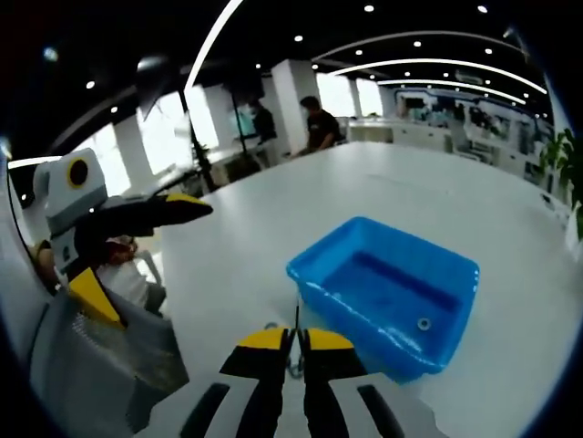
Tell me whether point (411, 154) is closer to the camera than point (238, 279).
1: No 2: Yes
1

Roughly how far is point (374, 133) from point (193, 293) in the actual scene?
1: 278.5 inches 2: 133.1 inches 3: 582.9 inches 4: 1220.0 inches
2

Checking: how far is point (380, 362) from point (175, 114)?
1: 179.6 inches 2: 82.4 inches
1

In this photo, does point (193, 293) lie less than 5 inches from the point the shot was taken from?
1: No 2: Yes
1

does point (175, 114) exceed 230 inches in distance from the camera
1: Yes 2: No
2

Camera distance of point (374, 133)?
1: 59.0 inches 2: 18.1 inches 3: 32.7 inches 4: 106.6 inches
4

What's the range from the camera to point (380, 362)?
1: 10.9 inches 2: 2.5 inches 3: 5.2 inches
3

